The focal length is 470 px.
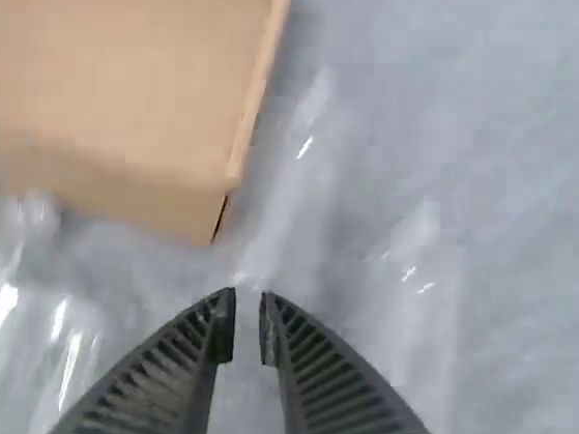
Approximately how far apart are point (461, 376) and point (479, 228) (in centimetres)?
7.6

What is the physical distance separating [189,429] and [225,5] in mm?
268

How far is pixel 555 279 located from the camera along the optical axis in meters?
0.241

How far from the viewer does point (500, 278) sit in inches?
9.20

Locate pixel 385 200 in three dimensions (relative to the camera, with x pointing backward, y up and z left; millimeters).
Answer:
(-236, 8, -48)

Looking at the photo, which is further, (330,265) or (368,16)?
(368,16)

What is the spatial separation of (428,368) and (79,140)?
0.206 m

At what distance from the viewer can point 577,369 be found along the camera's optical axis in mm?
223

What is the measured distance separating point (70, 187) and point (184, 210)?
1.81 inches

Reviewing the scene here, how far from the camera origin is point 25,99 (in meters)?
0.244

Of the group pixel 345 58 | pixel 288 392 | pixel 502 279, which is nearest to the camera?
pixel 288 392

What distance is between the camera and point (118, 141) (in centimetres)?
24.9

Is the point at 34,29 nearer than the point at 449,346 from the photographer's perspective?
No

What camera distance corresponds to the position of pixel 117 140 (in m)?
0.249

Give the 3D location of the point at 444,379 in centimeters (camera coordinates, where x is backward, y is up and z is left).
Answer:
(-20.6, -7.2, -6.9)

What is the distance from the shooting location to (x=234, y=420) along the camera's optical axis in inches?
7.09

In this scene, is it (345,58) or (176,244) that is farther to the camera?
(345,58)

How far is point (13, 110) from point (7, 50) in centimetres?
3.6

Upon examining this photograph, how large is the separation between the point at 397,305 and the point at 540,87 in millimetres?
179

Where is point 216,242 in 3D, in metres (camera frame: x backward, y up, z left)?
(-0.211, -0.012, 0.033)

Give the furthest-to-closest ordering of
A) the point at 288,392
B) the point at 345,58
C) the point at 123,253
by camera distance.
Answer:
1. the point at 345,58
2. the point at 123,253
3. the point at 288,392

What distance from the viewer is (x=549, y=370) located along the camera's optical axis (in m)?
0.220

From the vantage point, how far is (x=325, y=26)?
28.0 cm
